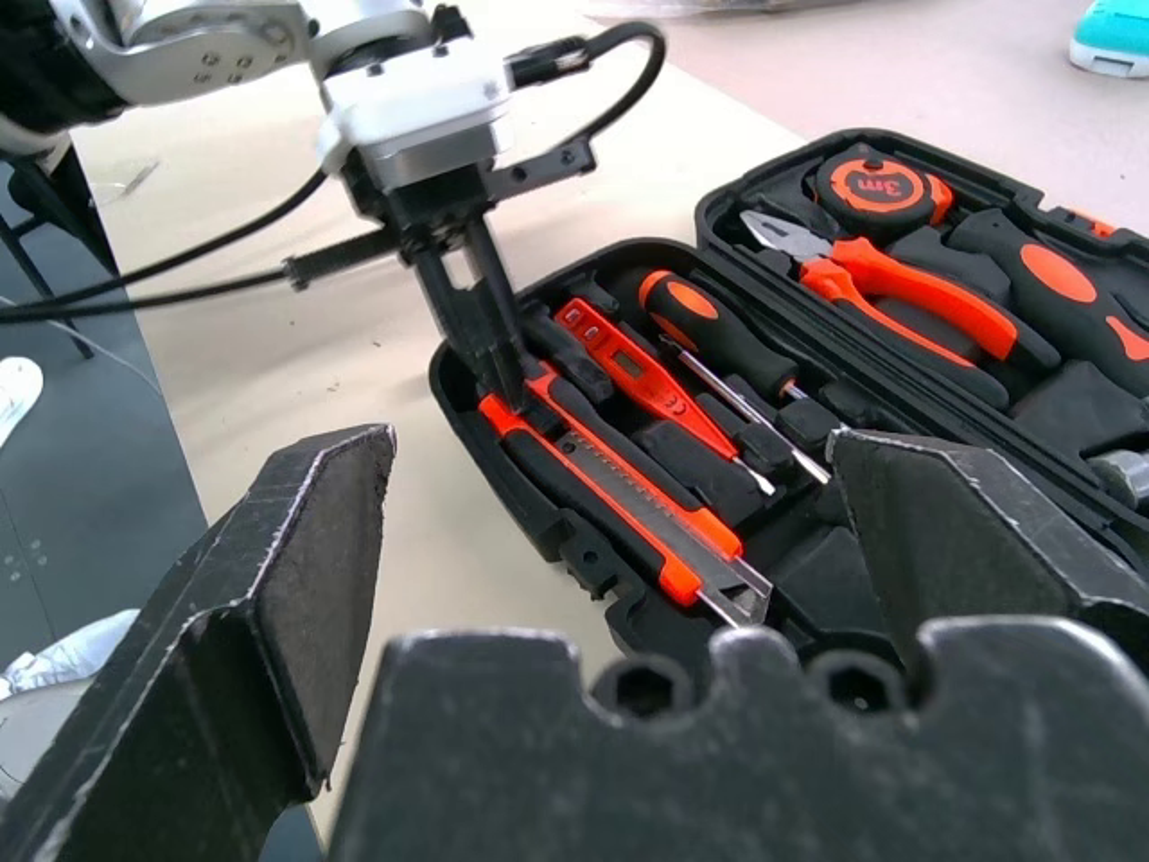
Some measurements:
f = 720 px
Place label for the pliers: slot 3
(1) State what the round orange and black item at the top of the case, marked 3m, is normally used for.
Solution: Measuring lengths
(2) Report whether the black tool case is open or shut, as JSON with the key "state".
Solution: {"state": "open"}
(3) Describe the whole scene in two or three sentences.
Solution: A black case of orange and black hand tools lies on a pale tabletop, seen past the dark jaws of a gripper in the foreground. Another robot arm, white and black, reaches in from the upper left with its gripper down at the near edge of the case. Grey floor is visible to the left of the table.
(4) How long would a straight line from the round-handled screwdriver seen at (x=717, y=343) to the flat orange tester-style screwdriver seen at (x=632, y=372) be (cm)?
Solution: 3.8
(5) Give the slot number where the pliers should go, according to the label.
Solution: Slot 3
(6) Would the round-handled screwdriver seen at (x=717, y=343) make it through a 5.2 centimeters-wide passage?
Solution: yep
